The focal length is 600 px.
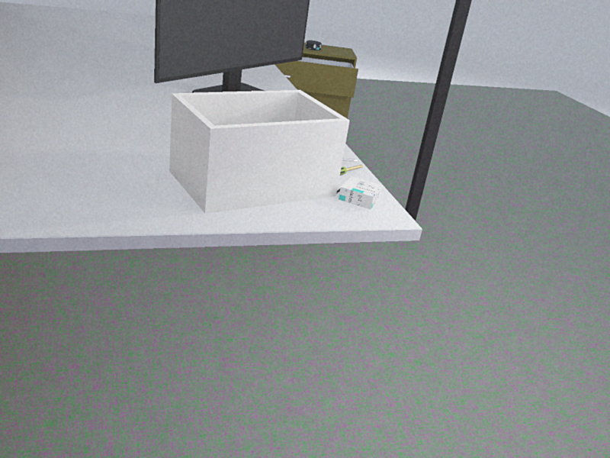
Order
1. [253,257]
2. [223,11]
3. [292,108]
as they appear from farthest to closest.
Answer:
1. [253,257]
2. [223,11]
3. [292,108]

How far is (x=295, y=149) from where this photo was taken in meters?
1.182

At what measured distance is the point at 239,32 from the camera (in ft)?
5.650

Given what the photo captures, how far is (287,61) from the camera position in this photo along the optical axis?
1.952 m

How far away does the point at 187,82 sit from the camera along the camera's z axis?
1885 millimetres

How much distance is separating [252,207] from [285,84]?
0.935 meters

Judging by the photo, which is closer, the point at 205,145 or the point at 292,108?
the point at 205,145

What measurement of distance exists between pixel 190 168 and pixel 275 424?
1085 millimetres

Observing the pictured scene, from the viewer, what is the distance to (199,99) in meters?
1.232

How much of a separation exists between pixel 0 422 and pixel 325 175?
130.4 centimetres

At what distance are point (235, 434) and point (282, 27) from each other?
4.189 ft

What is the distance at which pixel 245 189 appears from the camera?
1167 millimetres

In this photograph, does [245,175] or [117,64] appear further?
[117,64]

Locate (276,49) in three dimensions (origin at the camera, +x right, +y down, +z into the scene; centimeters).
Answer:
(-8.9, -56.0, 188.2)

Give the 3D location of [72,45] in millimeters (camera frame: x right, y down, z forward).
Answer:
(-800, -632, 2079)

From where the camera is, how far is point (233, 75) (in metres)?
1.789

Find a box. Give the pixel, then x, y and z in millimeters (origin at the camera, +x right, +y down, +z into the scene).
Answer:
(360, 192), at (115, -75, 1255)

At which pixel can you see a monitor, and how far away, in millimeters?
(226, 38), 1691 millimeters

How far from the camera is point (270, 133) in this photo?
1.133 meters
